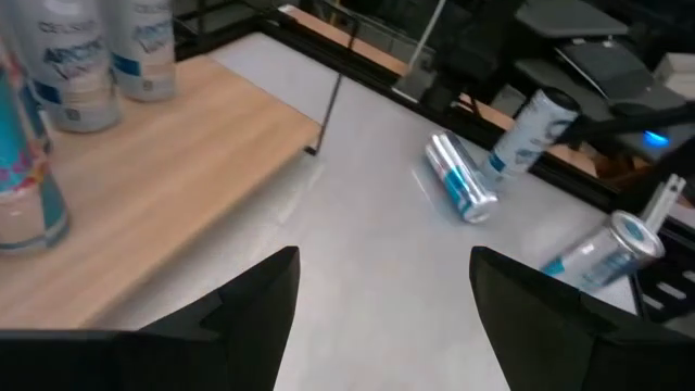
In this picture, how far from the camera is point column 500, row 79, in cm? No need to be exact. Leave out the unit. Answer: 86
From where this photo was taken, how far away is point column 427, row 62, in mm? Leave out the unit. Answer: 724
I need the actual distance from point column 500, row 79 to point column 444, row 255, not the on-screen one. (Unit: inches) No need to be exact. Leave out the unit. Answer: 24
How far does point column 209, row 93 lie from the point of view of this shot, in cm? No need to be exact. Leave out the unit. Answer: 41
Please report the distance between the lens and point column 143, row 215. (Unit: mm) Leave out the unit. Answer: 282
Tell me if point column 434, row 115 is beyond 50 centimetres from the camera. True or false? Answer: True.
